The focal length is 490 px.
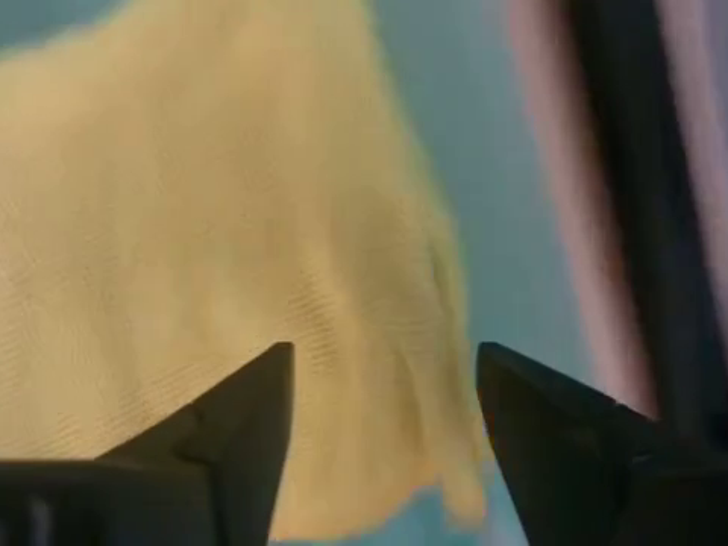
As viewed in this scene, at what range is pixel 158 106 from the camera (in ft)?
0.42

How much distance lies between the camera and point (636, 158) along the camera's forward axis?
0.15 meters

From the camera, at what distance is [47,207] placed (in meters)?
0.12

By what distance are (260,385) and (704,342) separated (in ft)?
0.51

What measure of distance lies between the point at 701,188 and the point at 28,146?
195 millimetres

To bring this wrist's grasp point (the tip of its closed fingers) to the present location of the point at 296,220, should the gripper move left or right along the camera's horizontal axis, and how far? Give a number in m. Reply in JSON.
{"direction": "left", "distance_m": 0.024}

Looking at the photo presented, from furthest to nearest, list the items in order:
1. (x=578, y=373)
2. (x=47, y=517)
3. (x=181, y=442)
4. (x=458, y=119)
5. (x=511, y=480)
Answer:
1. (x=578, y=373)
2. (x=458, y=119)
3. (x=511, y=480)
4. (x=181, y=442)
5. (x=47, y=517)

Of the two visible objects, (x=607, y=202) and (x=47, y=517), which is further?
(x=607, y=202)

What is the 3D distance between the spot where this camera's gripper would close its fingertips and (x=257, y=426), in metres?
0.04

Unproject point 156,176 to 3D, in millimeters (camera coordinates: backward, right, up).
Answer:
(-130, -56, 26)

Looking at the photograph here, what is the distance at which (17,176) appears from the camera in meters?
0.12

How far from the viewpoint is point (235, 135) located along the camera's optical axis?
5.24 inches

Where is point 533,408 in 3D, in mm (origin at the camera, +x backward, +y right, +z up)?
(-83, 28, -23)

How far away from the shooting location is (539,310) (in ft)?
0.54

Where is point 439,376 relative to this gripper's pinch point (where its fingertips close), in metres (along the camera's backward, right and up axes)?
(-0.046, 0.019, -0.014)

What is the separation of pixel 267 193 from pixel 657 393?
0.486 feet

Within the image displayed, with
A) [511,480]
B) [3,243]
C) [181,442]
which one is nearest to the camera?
[181,442]

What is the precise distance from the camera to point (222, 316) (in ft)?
0.46

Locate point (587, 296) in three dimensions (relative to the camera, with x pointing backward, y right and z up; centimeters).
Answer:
(-16.7, 7.4, -0.8)

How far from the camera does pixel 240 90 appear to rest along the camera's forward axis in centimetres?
13.2

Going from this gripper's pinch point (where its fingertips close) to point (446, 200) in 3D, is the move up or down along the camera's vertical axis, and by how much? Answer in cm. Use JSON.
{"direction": "up", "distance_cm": 4.1}

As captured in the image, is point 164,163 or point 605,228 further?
point 605,228

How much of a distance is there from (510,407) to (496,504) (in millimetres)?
96

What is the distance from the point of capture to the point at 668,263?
16.0 centimetres

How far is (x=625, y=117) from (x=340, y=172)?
0.287 feet

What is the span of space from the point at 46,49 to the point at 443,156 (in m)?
0.11

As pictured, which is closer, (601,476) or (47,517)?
(47,517)
